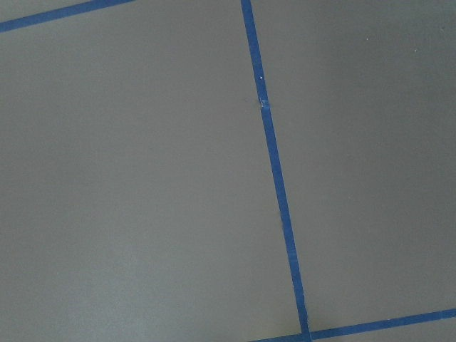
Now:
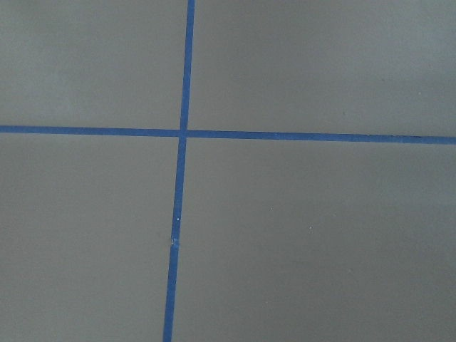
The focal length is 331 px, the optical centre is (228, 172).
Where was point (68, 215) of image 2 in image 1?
[138, 103]
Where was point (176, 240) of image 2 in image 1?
[265, 101]
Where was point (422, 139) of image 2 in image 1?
out of view
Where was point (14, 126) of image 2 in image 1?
[39, 15]
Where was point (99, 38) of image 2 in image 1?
out of view
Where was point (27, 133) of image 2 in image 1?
[57, 20]
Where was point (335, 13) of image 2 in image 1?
out of view
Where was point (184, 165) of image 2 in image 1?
[252, 12]
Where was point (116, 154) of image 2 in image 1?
[169, 18]
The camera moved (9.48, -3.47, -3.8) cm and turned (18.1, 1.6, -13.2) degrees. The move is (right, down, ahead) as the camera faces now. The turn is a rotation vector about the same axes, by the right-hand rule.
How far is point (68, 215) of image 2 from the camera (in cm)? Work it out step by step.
Match in image 1: (138, 103)
Lens distortion: small
Without the rotation = (138, 103) rotated by (-18.1, -1.6, 13.2) degrees = (136, 188)
Shift in x = 136 - 68 = 68 px
Pixels from centre = 136 - 228 = -92 px
Depth = (focal length × move right - pixels from centre × move ahead) / shift = (331 × 9.48 - (-92) × (-3.8)) / 68 = (3137.88 - 349.6) / 68 = 2788.28 / 68 = 41.0 cm
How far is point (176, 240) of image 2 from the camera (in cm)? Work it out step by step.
Match in image 1: (265, 101)
Lens distortion: small
Without the rotation = (265, 101) rotated by (-18.1, -1.6, 13.2) degrees = (258, 215)
Shift in x = 258 - 176 = 82 px
Pixels from centre = 258 - 228 = 30 px
Depth = (focal length × move right - pixels from centre × move ahead) / shift = (331 × 9.48 - 30 × (-3.8)) / 82 = (3137.88 - (-114)) / 82 = 3251.88 / 82 = 39.7 cm
